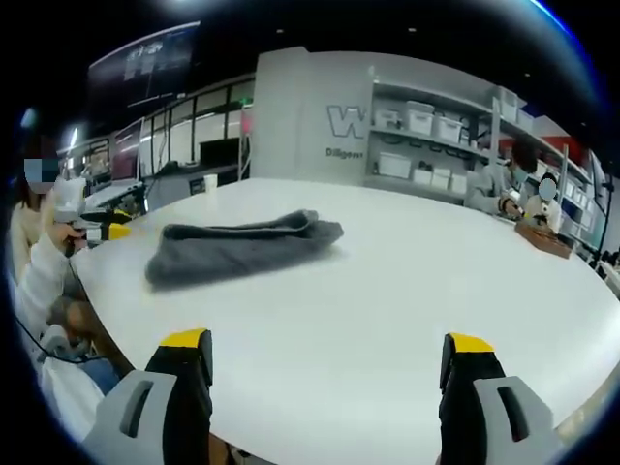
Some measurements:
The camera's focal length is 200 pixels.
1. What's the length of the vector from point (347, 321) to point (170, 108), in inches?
approx 224.5 inches
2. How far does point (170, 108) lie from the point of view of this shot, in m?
Looks like 3.094 metres.
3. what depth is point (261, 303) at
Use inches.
I'd say 10.5 inches.
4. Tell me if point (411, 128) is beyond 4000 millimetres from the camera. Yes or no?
No
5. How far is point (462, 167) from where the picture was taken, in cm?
It's 223.2 centimetres away.
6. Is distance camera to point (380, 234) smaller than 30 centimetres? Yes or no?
No
